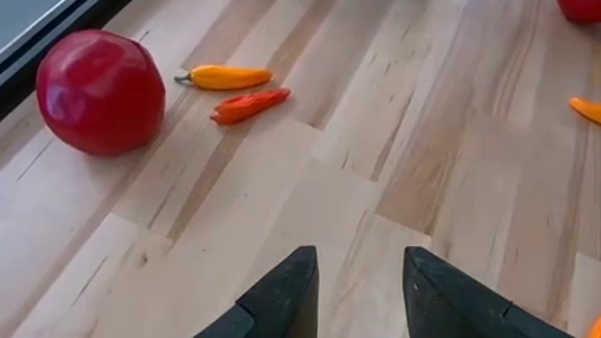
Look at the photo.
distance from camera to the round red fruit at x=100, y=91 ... 247 millimeters.
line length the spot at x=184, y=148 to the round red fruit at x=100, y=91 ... 61 millimeters.
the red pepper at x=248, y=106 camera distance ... 304 millimeters.
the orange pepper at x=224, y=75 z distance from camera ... 314 millimeters.
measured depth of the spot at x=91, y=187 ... 270 millimeters.
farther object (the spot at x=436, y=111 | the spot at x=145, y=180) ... The spot at x=436, y=111.
